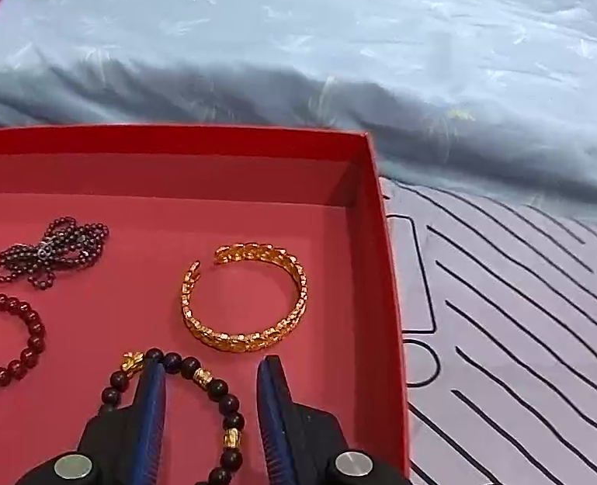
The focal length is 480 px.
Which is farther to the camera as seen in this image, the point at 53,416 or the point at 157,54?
the point at 157,54

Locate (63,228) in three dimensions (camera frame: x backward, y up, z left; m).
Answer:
(-0.239, 0.008, 0.126)

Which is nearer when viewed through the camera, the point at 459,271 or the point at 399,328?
the point at 399,328

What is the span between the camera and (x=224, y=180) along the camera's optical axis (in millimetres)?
256

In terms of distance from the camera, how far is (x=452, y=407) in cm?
18.5

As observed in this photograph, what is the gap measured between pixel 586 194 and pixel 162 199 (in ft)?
0.980

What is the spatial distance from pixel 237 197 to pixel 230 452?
0.470 feet

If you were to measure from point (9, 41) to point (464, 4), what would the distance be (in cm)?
48.6

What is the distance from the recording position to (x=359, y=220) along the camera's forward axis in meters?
0.241

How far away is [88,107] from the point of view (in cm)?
34.6

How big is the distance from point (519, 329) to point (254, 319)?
0.129m

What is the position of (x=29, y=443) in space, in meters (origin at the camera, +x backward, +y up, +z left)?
(-0.157, -0.080, 0.103)

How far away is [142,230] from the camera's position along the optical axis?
246 millimetres

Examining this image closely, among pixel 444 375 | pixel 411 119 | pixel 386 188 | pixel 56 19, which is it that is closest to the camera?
pixel 444 375

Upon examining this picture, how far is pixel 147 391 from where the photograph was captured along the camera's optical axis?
0.341 ft

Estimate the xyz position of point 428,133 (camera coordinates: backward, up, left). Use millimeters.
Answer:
(-318, 74, -91)

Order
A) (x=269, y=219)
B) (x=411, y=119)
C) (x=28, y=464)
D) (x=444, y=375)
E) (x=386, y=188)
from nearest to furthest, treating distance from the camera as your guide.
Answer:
1. (x=28, y=464)
2. (x=444, y=375)
3. (x=269, y=219)
4. (x=386, y=188)
5. (x=411, y=119)

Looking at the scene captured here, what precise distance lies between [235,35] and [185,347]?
0.877 ft

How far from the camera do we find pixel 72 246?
8.93 inches

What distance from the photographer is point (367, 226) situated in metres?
0.218

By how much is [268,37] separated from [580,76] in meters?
0.296

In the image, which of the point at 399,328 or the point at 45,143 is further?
the point at 45,143

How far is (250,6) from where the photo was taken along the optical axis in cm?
41.6
